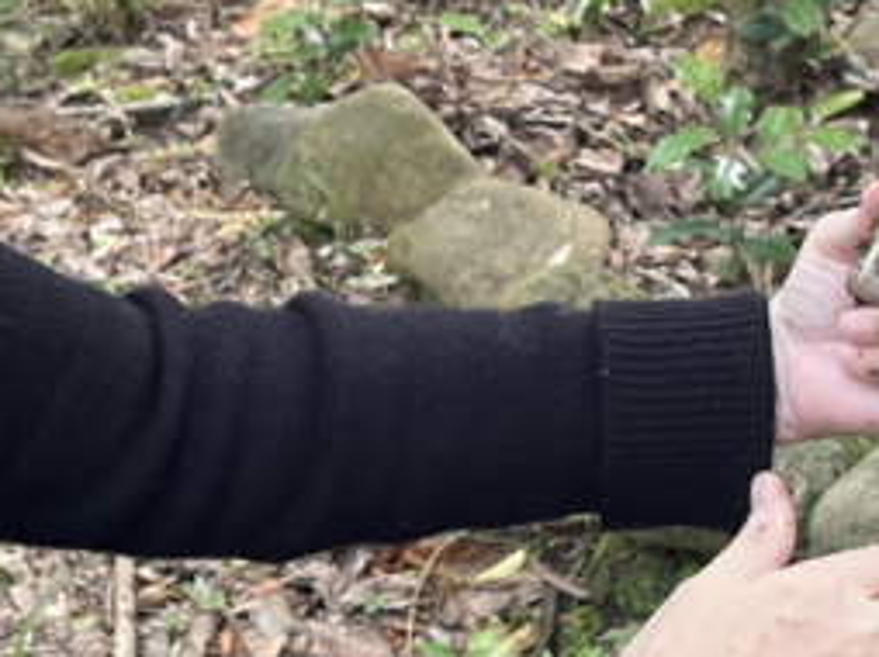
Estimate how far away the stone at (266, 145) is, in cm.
424.6
